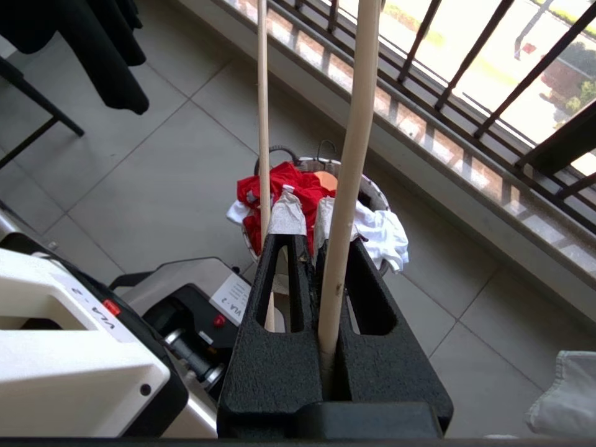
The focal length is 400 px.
- distance from camera to the spot at x=410, y=146?
a. 1.86 meters
b. 2.97 meters
c. 1.16 meters
d. 0.73 meters
- c
- How far from the camera would you say the laundry basket near x=375, y=193 is?
a. 1.58 meters
b. 1.03 meters
- b
- Would the spot at x=158, y=22 be more than 2 meters from the camera in this shot?
a. Yes
b. No
- b
- What's the camera's distance to the spot at x=24, y=165?
a. 0.80 meters
b. 1.38 meters
- b
- how far the spot at x=167, y=202 from the laundry basket near x=375, y=193
a. 0.15 meters
b. 0.72 meters
c. 1.58 meters
d. 0.33 meters
- b
